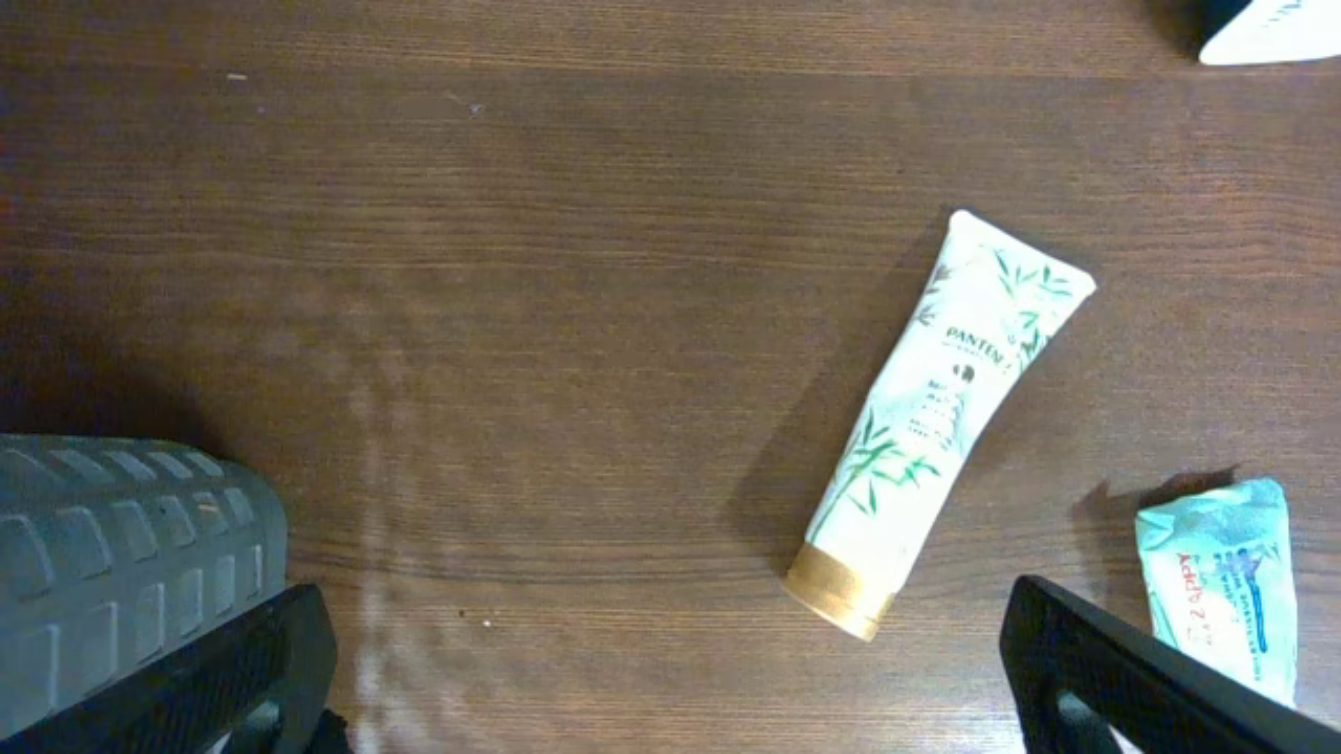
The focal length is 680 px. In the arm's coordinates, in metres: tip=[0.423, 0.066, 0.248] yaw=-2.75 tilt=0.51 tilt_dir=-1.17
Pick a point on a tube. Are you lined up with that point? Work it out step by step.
Tube: at (1002, 294)
Going straight down, the gripper lands at: (673, 471)
Error right in the picture ≈ 0.161 m
Error up in the picture ≈ 0.091 m
Picture right, in the arm's axes = (cos(yaw), sin(yaw)) = (cos(-2.75), sin(-2.75)) = (-0.924, -0.382)
Picture up, in the arm's axes = (-sin(yaw), cos(yaw)) = (0.382, -0.924)
Move = error right * picture right + error up * picture up = 0.161 * (-0.924, -0.382) + 0.091 * (0.382, -0.924) = (-0.114, -0.146) m
Goal = tip + move = (0.423, 0.066) + (-0.114, -0.146) = (0.309, -0.080) m
Distance to move = sqrt((-0.114)^2 + (-0.146)^2) = 0.185 m
Lined up (within 0.02 m)? 0.185 >= 0.02, so no
